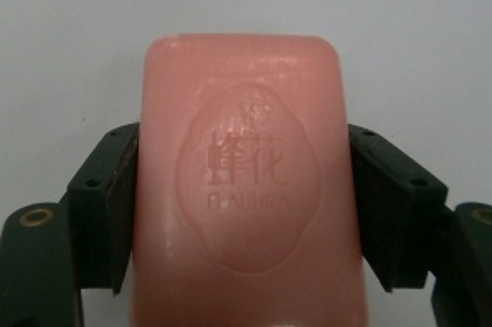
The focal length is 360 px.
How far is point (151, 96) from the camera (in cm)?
8.1
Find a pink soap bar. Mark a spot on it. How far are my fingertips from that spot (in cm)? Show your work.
Where the fingertips would meet: pixel (230, 152), depth ≈ 11.4 cm
Pink soap bar: pixel (246, 256), depth ≈ 7.0 cm
Ahead = object depth - fingertip depth = 7.0 - 11.4 = -4.4 cm
Right of the fingertips ≈ 0.0 cm
Down from the fingertips ≈ 1.8 cm
Total distance = √(ahead² + right² + down²) = √((-4.4)² + 0.0² + 1.8²) = 4.8 cm
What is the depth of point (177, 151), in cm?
7.6
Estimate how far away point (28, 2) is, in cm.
13.4
